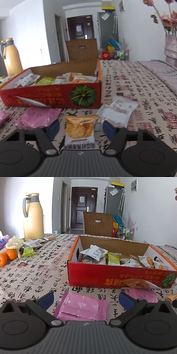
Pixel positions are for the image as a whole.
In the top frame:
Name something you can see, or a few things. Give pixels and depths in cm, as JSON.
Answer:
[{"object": "orange cracker packet", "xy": [80, 130], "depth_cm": 15.7}, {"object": "red cardboard box", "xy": [54, 95], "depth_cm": 22.2}]

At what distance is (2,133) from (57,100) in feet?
0.559

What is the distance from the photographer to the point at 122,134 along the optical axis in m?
0.074

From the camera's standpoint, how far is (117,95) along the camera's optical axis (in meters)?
0.282

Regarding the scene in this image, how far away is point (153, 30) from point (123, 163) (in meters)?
1.251

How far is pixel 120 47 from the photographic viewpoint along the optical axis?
227.6 centimetres

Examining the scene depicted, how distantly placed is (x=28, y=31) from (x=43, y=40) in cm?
62.7

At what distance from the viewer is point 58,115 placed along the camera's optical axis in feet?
0.707

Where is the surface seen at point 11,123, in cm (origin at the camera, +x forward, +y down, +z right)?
(19.4, 8.5, -19.7)

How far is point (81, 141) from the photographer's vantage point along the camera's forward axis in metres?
0.139

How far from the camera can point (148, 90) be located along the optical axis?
0.969 ft

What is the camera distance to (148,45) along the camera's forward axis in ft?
3.308

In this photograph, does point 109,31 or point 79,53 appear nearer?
point 79,53

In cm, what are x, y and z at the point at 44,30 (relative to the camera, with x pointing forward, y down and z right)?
(228.5, -163.4, -116.0)

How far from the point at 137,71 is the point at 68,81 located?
1.202 feet

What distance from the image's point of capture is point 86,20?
12.828ft

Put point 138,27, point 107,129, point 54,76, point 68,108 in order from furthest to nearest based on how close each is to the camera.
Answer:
point 138,27 → point 54,76 → point 68,108 → point 107,129

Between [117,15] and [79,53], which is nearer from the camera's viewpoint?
[79,53]
